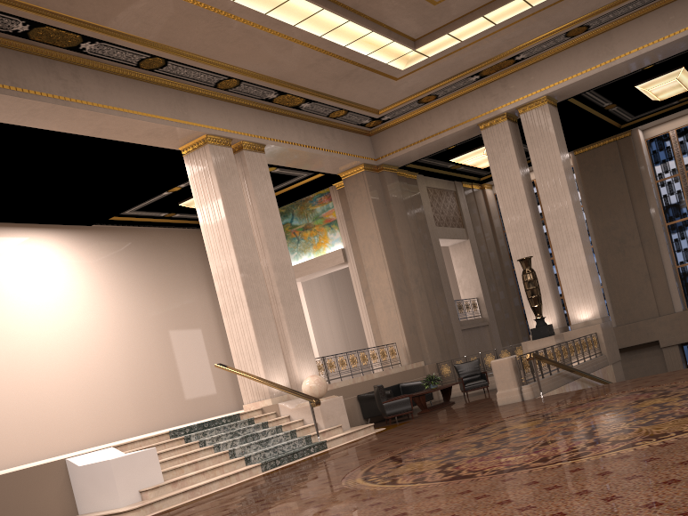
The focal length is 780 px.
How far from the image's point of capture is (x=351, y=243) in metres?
21.6

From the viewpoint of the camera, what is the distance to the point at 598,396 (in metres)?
11.0

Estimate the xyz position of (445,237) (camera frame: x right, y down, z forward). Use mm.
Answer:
(3023, -576, 23581)

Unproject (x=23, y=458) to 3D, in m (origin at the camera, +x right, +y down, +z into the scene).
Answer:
(-6.88, 4.29, 16.59)

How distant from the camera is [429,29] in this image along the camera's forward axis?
16299 millimetres

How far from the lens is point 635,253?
78.6 feet

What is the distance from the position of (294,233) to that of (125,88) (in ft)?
30.0

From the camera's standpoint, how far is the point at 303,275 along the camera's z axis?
22404mm

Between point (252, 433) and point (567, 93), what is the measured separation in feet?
36.5

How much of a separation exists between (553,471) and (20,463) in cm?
1380

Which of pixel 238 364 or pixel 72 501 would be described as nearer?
pixel 72 501

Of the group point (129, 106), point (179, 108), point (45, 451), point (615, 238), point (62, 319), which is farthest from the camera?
point (615, 238)

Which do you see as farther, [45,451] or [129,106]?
[45,451]

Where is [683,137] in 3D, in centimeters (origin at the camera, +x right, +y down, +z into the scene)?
(1015, -356, 2389)

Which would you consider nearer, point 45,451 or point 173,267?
point 45,451

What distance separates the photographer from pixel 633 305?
2395 cm

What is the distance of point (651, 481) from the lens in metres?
4.81

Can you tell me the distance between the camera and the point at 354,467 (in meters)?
9.59

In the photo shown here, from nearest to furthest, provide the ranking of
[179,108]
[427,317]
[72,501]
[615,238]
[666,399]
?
[666,399], [72,501], [179,108], [427,317], [615,238]

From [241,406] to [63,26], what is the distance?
12.7m

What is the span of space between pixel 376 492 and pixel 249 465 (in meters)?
5.28

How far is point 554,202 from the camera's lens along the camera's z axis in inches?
730

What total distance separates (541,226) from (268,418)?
867 cm
